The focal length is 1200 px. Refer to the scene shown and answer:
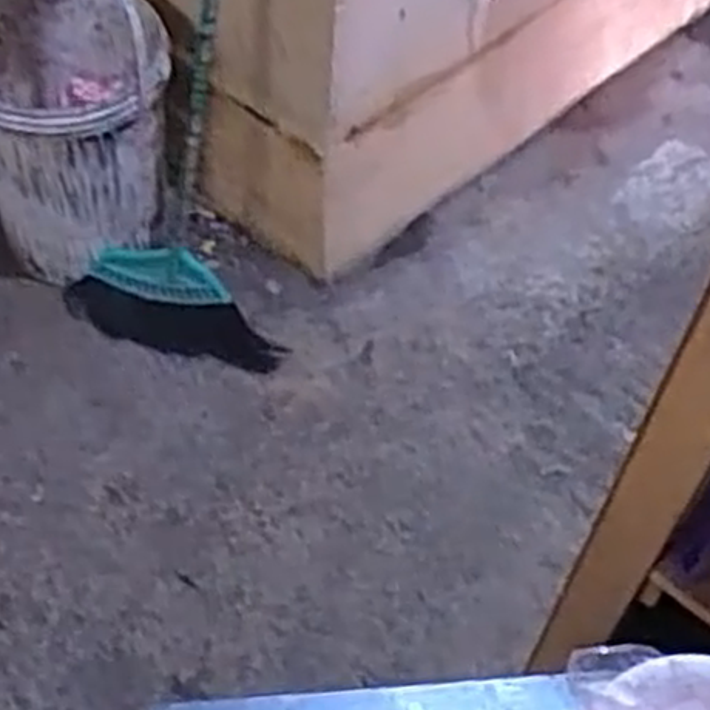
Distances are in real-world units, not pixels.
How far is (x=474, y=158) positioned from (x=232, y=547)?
755 millimetres

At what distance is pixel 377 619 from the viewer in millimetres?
1474

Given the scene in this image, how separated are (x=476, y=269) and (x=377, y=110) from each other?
30.2 cm

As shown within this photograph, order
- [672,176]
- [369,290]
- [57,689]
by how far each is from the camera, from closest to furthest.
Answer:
1. [57,689]
2. [369,290]
3. [672,176]

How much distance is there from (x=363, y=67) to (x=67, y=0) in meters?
0.420

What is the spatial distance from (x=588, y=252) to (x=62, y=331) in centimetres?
79.6

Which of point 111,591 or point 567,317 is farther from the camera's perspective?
point 567,317

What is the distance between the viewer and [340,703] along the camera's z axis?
71.6cm

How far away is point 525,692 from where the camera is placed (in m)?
0.743

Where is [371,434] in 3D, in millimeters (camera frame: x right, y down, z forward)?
(22, 109, 1649)

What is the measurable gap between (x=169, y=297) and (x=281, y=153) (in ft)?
0.832

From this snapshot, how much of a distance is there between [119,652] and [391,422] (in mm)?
487

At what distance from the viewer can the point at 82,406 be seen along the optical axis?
1.639 m

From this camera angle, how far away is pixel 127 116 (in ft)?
4.979

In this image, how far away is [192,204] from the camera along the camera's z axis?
176.7cm

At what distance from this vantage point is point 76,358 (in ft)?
5.477

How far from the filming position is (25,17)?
5.484 ft

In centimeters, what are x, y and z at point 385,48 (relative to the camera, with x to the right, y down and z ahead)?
(3.8, -39.4, 157.1)

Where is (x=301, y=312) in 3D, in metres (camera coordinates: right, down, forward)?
(-0.077, -0.061, 1.739)

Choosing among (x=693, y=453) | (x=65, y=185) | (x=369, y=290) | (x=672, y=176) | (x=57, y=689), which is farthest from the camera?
(x=672, y=176)

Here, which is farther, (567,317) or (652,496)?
(567,317)

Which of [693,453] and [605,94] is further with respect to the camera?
[605,94]

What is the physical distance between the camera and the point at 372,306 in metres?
1.763
